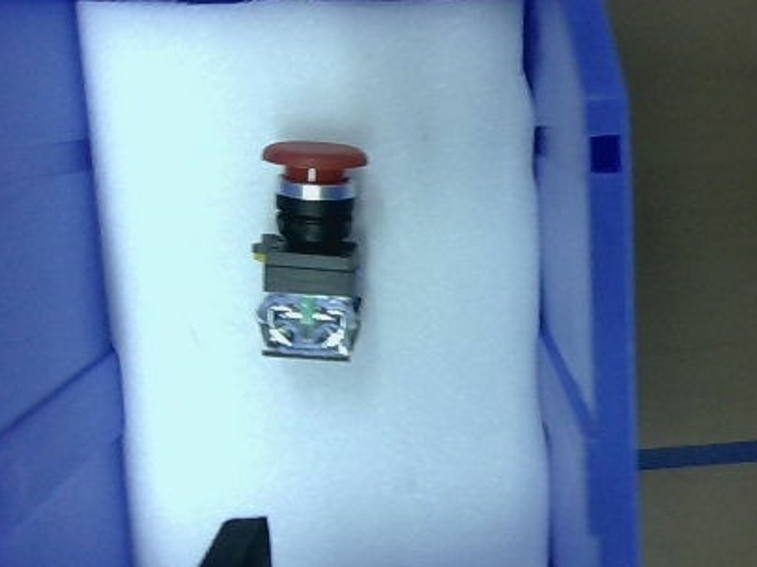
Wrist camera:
Getting the fingertips onto the red button requires moving 72 mm to the left, 62 mm up and 154 mm forward.
